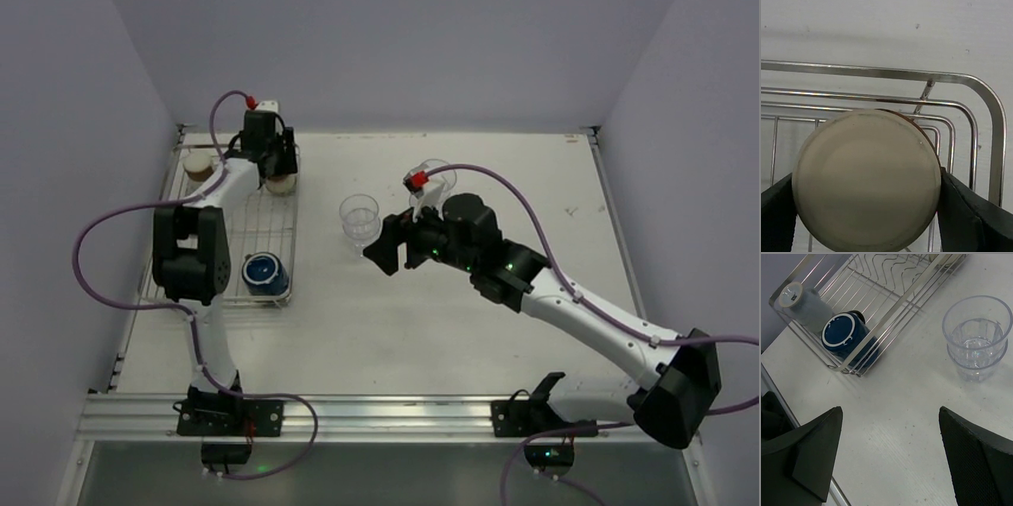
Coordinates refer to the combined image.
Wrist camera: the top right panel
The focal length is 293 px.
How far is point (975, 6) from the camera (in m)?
0.232
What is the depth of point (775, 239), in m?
0.104
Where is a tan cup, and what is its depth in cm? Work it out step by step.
Pixel: (865, 173)
Edges: (792, 183), (939, 183)
Size in the image = 939 - 792 = 147 px
Physical size ≈ 6.2 cm
Distance from the camera = focal length × physical size / size in the image = 293 × 6.2 / 147 = 12.4 cm
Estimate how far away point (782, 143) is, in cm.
23.3
